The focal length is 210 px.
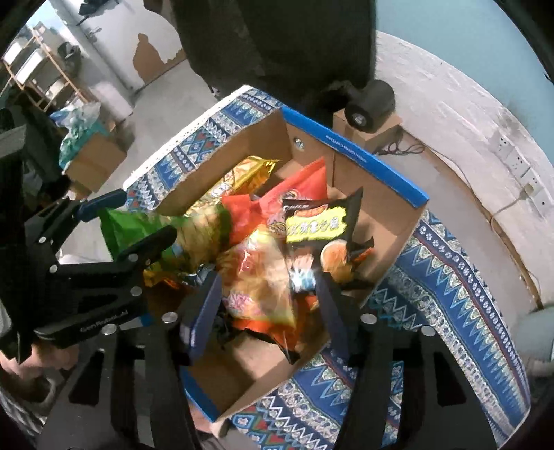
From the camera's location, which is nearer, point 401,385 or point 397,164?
point 401,385

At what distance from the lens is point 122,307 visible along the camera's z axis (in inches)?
4.01

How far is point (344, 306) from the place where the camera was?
3.24 inches

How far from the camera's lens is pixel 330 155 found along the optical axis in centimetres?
26.1

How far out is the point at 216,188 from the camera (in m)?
0.261

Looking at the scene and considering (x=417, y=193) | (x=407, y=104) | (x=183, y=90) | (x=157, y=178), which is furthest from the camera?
(x=183, y=90)

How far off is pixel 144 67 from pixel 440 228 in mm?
2538

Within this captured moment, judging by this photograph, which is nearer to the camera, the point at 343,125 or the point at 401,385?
the point at 401,385

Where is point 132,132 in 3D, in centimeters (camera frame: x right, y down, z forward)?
(-103.5, -69.6, 125.7)

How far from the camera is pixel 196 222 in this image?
0.195 meters

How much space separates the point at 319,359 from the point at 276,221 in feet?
0.596

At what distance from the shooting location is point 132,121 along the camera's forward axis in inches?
52.28

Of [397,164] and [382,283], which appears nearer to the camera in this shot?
[382,283]

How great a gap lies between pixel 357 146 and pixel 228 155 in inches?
6.31

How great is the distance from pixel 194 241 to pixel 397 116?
86.8 cm

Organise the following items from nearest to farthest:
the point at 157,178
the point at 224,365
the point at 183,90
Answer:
the point at 224,365 → the point at 157,178 → the point at 183,90

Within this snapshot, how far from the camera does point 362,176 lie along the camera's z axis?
0.778 ft

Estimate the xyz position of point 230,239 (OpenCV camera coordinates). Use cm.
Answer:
(-3.9, 1.4, 21.4)

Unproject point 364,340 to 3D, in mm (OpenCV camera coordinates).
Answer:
(35, 43, 66)

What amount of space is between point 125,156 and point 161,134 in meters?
0.313

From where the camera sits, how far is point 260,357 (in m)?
0.238

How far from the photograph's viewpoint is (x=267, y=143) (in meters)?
0.295

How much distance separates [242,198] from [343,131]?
0.665 meters
